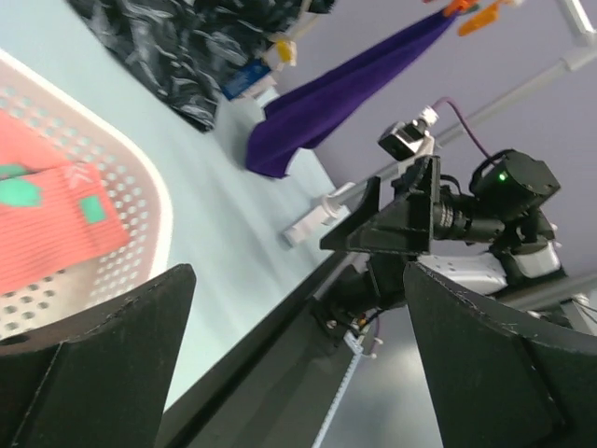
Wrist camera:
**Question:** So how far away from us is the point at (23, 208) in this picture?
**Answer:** Looks like 26.7 centimetres.

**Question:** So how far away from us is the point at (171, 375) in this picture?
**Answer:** Looks like 12.3 centimetres.

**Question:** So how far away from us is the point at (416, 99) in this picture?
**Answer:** Looks like 78.5 centimetres.

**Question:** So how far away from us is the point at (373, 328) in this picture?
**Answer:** Looks like 67.7 centimetres.

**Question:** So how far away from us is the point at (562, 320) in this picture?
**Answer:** Looks like 64.4 centimetres.

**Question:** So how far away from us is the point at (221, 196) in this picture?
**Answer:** Looks like 51.2 centimetres.

